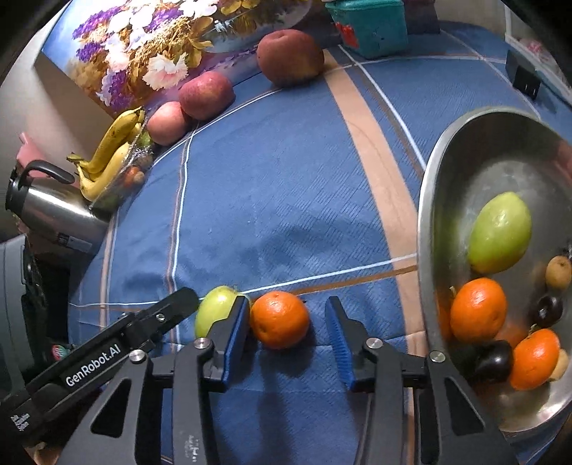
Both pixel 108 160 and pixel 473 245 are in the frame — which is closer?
pixel 473 245

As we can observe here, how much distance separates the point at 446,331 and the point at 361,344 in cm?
5.1

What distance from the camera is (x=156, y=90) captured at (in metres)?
0.251

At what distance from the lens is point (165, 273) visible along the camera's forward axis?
0.209 metres

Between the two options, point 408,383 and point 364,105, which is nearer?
point 408,383

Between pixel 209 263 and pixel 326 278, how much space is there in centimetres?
10.4

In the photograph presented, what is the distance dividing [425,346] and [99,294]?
0.467 meters

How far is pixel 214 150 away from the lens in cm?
22.9

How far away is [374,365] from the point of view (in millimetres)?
68

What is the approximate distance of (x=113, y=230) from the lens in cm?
31.5

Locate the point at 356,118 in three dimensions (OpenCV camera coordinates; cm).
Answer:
(6.1, -11.0, 15.9)

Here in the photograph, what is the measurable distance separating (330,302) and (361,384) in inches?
2.06

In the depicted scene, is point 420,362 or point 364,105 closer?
point 420,362

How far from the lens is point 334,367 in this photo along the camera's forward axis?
4.73 inches

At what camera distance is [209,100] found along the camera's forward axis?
0.227 metres

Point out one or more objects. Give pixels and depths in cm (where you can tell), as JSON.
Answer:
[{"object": "steel bowl", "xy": [429, 200], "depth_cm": 9.4}, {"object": "blue tablecloth", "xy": [286, 178], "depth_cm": 17.2}, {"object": "steel kettle", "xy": [53, 211]}, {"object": "green fruit", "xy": [501, 233]}, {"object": "orange", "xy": [279, 318], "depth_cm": 11.5}, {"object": "black charger", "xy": [523, 77]}]

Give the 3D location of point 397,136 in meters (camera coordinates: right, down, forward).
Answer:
(0.088, -0.086, 0.140)

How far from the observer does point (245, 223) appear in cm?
17.8
